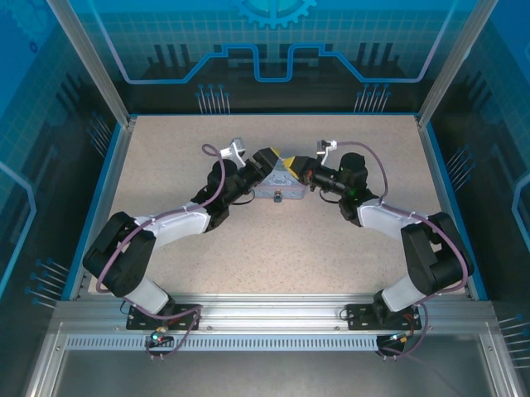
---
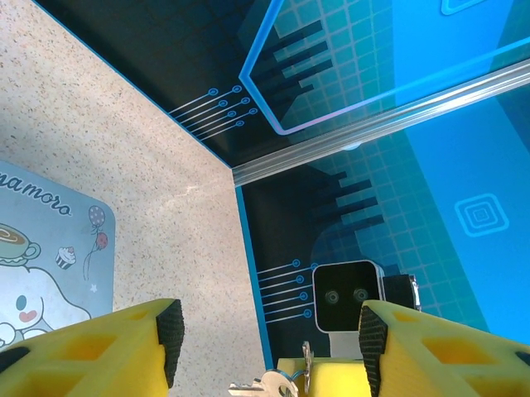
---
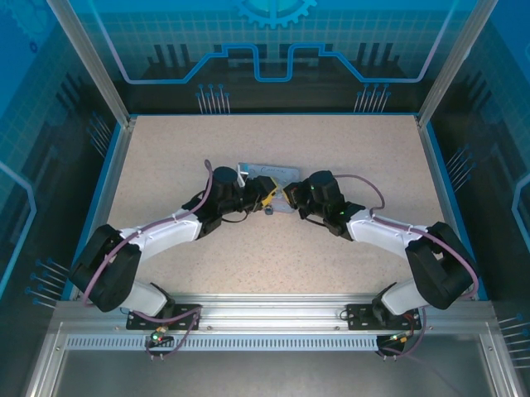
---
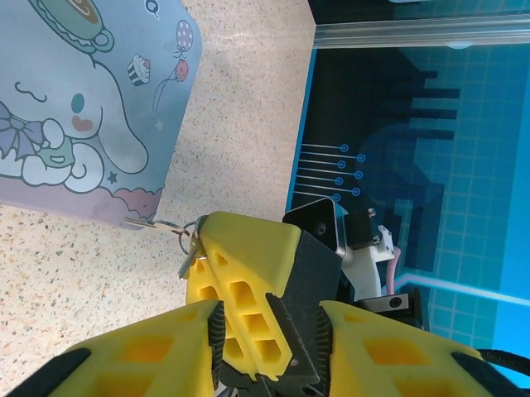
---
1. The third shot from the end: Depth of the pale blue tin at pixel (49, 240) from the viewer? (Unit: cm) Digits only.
20.7
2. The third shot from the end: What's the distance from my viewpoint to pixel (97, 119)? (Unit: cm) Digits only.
39.8
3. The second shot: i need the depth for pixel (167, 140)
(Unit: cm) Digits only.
54.5
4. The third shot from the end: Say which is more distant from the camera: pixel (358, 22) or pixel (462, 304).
pixel (462, 304)
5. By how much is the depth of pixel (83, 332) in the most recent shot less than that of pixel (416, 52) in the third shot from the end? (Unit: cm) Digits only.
35.2
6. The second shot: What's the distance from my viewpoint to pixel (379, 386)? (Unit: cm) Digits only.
7.9
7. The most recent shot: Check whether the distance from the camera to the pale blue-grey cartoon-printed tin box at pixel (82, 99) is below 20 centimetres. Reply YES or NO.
YES
